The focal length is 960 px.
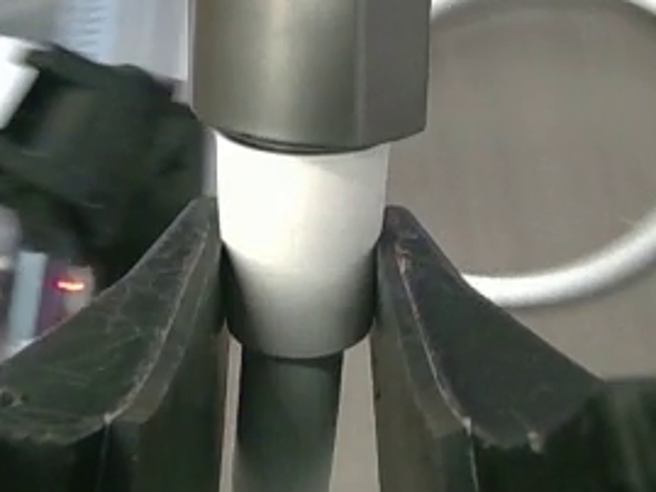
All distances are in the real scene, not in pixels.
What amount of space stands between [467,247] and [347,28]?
0.40m

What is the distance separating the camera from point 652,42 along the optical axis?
1.715 feet

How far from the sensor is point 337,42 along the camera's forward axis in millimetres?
104

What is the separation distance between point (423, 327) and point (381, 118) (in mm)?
27

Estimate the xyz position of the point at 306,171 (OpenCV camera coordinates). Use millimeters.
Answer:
(-3, -9, 115)

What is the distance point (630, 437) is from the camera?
3.8 cm

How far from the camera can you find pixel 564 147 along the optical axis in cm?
50.8

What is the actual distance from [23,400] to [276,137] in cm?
4.6

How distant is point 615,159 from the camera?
49.5cm

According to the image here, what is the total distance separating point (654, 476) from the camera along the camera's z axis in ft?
0.12

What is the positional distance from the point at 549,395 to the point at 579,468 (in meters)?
0.03

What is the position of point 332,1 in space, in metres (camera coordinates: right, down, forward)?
(0.001, -0.027, 0.102)

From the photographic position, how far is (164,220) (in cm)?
47.3

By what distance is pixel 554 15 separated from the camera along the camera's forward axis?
0.55m

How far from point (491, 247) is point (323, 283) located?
379 millimetres

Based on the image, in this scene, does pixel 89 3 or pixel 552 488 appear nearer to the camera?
pixel 552 488

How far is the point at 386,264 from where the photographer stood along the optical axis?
11.6cm

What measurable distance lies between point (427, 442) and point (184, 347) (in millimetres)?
29

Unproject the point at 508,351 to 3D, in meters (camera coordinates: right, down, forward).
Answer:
(0.016, 0.009, 0.089)
